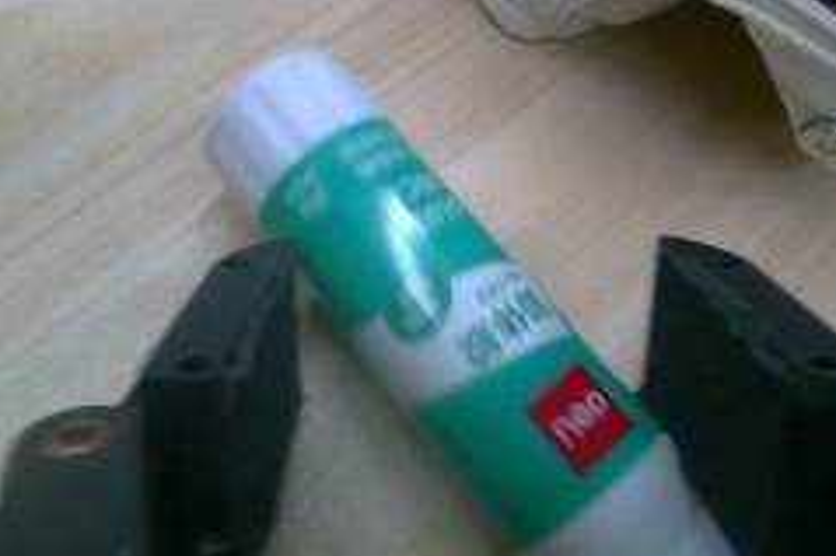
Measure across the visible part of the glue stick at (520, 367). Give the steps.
Actual span ≈ 2.4 cm
Endpoints: (432, 443), (570, 325)
Span in pixels = √((570 − 432)² + (443 − 325)²) = 182 px
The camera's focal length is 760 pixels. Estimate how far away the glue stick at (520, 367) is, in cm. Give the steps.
Distance = focal length × actual span ÷ span in pixels = 760 × 2.4 ÷ 182 = 10.0 cm
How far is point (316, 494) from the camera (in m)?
0.11
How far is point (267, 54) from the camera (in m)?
0.14
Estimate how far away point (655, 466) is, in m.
0.08
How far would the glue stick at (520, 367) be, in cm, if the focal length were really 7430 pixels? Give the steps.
Distance = focal length × actual span ÷ span in pixels = 7430 × 2.4 ÷ 182 = 98.0 cm
